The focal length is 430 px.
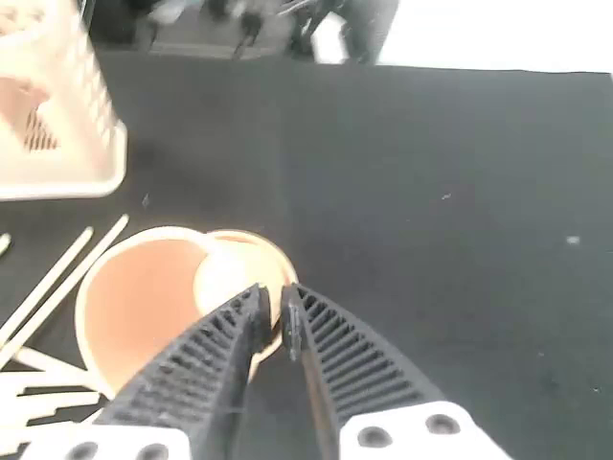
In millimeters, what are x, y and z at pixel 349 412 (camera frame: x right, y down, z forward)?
(9, 36, 84)

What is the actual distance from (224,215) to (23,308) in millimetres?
150

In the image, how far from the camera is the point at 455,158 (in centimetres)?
39.8

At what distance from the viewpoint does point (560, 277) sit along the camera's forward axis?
374 millimetres

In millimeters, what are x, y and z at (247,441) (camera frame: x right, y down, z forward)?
(-36, 144, 292)

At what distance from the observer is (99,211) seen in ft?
1.078

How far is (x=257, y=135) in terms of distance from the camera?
0.374 metres

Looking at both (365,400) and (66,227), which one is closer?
(365,400)

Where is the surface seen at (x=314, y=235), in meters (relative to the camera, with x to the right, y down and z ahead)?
(0.010, 0.007, 0.349)

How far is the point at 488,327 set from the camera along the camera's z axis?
1.143ft

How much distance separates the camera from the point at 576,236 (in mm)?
391

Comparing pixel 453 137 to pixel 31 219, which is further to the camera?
pixel 453 137

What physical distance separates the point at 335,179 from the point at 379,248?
0.069 metres

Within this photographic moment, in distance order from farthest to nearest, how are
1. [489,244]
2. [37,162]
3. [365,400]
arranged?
[489,244], [37,162], [365,400]

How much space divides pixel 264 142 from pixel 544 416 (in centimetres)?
30.9

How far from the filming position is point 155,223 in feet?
1.089

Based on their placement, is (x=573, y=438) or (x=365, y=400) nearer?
(x=365, y=400)

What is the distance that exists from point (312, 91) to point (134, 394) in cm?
35.3

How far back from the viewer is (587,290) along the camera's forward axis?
37.5 centimetres

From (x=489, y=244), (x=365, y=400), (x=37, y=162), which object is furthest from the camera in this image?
(x=489, y=244)

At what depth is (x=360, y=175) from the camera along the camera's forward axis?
0.376 metres

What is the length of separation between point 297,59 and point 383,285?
22.5 cm

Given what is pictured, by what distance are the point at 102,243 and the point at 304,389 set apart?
18.0cm
